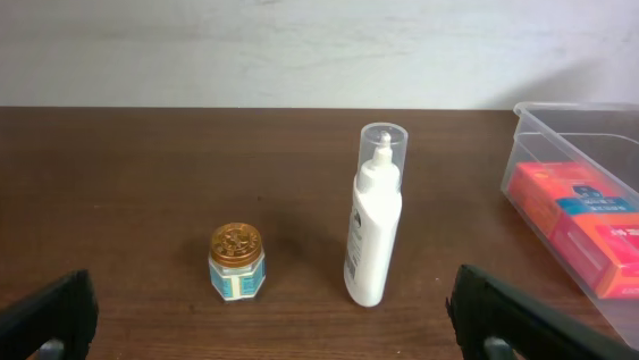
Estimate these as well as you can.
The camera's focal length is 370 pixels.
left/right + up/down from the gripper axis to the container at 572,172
right by 24.9 centimetres, then down by 7.5 centimetres
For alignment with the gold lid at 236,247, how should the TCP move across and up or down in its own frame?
left by 3.0 centimetres, then down by 10.9 centimetres
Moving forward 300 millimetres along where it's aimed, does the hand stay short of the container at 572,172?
nope
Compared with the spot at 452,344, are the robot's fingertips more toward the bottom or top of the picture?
top
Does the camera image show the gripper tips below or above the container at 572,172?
below
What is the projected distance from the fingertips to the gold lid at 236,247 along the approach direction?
14.6 centimetres
